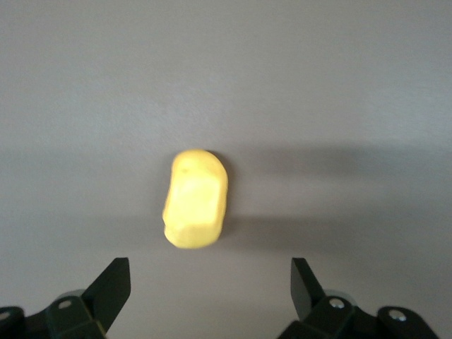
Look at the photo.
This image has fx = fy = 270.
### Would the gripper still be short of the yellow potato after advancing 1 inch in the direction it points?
Yes.

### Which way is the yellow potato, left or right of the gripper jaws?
Left.

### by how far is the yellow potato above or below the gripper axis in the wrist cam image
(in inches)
Up: 1 inch.

